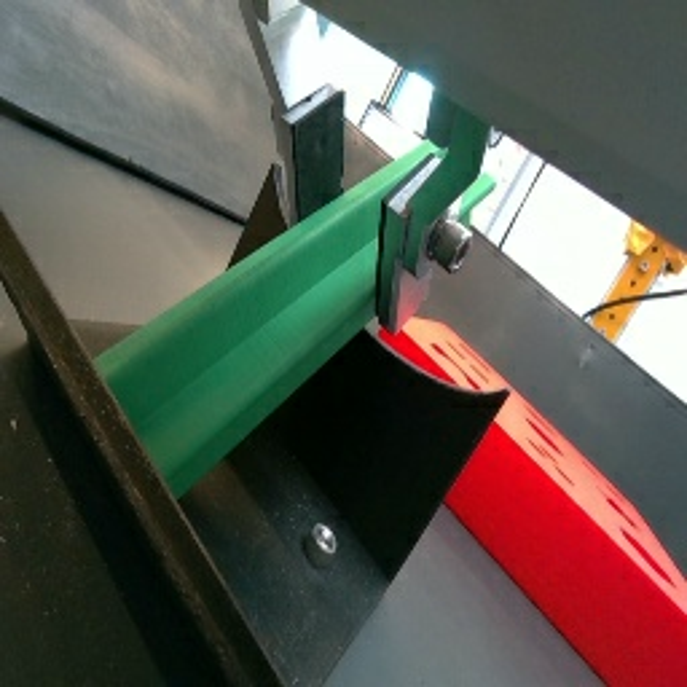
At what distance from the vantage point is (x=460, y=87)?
72mm

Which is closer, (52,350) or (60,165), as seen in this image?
(52,350)

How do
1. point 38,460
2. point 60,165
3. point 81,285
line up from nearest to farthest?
1. point 38,460
2. point 81,285
3. point 60,165

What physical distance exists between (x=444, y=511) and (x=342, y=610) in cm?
13.7

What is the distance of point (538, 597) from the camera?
238 mm

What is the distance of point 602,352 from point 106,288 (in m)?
0.53

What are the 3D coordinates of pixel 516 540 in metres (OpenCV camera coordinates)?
(0.105, 0.086, 0.242)

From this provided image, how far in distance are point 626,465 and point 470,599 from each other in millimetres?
389

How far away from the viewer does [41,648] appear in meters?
0.08

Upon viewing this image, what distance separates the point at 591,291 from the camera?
194.0 centimetres

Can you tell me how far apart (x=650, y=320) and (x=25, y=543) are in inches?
83.57

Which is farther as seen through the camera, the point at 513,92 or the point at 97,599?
the point at 97,599

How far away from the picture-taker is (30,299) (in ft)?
0.29

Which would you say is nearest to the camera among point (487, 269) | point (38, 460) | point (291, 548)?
point (38, 460)

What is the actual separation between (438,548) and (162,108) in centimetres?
32.7

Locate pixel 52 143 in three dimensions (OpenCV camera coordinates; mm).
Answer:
(-180, -95, 263)

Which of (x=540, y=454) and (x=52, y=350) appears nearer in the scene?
(x=52, y=350)

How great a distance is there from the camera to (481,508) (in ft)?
0.82

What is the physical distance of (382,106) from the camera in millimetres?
2488

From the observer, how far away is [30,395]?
0.380 ft

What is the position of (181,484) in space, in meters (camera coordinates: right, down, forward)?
(-0.039, 0.027, 0.105)

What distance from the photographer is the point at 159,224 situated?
0.28 m

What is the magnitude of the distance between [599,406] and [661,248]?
18.5cm
